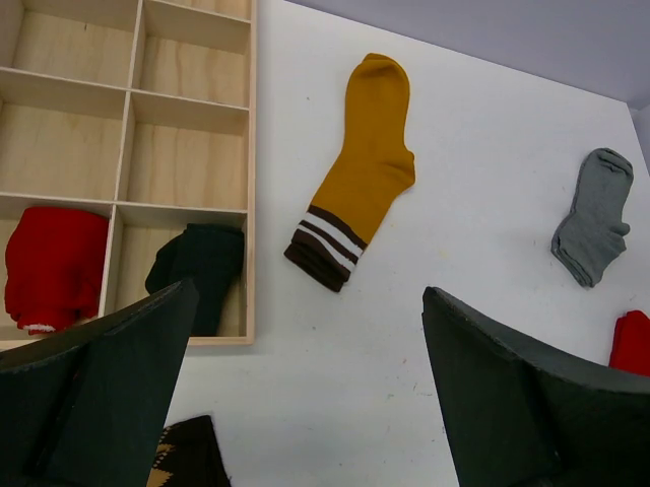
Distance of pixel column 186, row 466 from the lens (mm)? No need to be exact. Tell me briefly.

Pixel column 186, row 466 sits about 315 millimetres away.

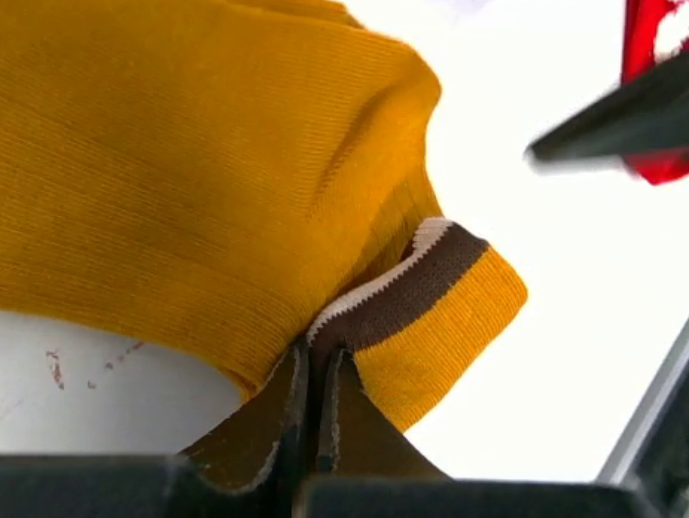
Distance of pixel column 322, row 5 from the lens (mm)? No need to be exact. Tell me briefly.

Pixel column 322, row 5 sits about 141 millimetres away.

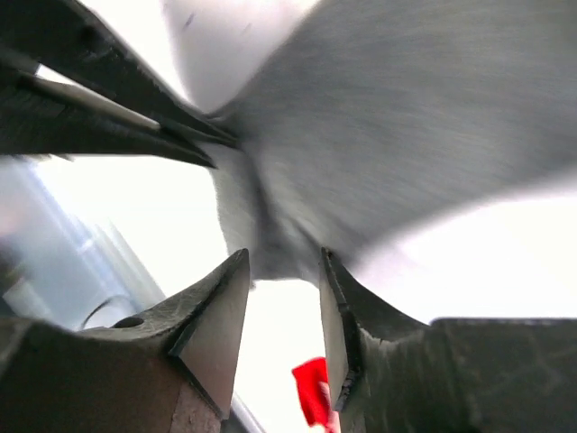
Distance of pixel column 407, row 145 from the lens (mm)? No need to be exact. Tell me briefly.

Pixel column 407, row 145 sits about 126 millimetres away.

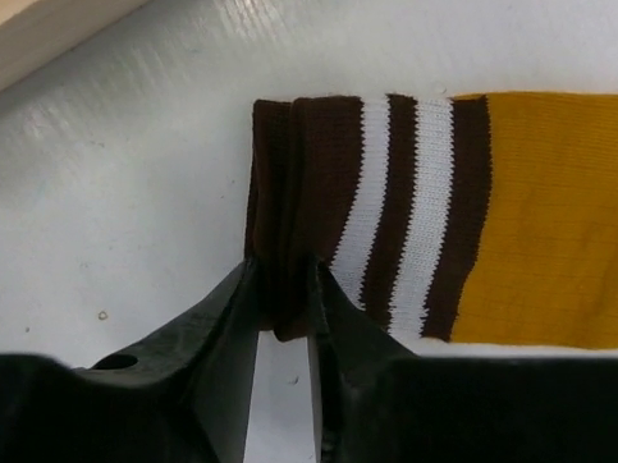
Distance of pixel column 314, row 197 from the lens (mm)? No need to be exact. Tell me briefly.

Pixel column 314, row 197 sits about 138 millimetres away.

